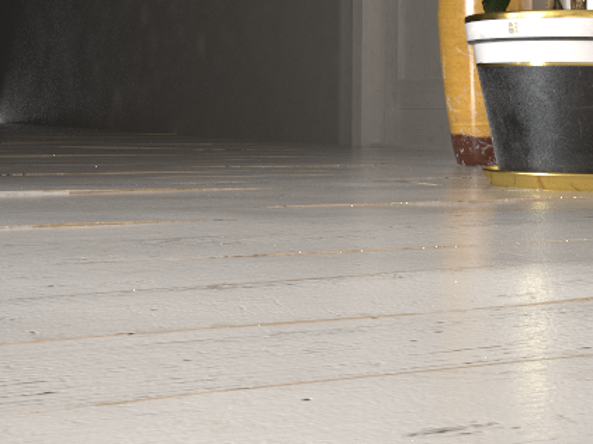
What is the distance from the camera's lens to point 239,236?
4.21 feet

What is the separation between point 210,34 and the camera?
5198 millimetres

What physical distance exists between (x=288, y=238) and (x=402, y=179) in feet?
3.55

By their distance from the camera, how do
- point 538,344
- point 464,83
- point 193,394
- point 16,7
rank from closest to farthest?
point 193,394 → point 538,344 → point 464,83 → point 16,7

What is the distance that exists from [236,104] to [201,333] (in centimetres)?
429

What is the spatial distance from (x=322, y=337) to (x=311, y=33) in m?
3.77

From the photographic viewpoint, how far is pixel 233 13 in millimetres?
4989

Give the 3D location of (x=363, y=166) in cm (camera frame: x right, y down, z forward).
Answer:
(15, -13, 282)

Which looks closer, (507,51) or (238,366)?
(238,366)

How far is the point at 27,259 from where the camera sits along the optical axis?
107cm

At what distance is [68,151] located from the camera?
11.3 feet

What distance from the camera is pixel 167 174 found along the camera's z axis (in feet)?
7.70

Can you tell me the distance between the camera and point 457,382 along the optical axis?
0.61 meters

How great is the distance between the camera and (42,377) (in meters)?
0.62

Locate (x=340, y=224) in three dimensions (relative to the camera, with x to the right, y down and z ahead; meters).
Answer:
(0.05, 0.00, 1.45)

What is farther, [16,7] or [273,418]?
[16,7]

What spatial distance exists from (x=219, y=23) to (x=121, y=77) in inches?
45.4

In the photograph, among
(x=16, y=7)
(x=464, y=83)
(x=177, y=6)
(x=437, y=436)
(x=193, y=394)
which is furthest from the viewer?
(x=16, y=7)

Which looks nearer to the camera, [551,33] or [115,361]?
[115,361]

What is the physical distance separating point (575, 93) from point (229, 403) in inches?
62.4

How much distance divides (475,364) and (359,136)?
361cm

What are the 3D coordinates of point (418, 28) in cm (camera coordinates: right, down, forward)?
(40, -63, 407)

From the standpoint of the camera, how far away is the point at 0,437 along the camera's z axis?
1.66 ft
